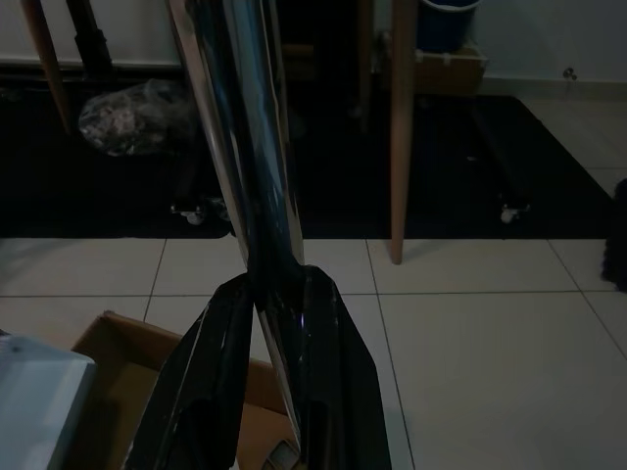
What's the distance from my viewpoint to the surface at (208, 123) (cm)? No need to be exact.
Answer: About 8 centimetres
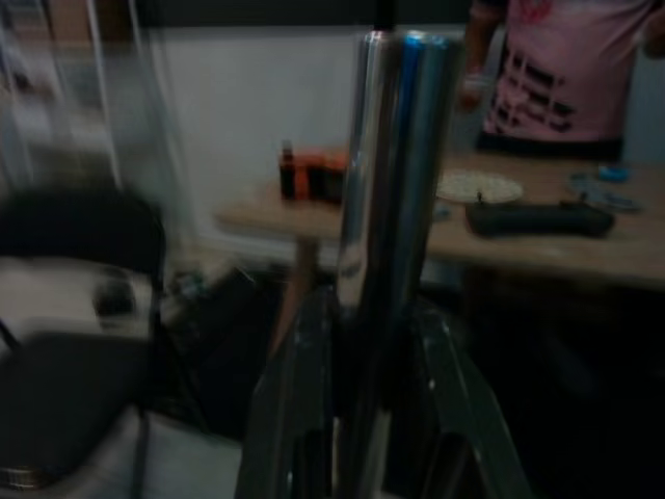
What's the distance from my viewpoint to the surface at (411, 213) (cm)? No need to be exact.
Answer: About 7 centimetres
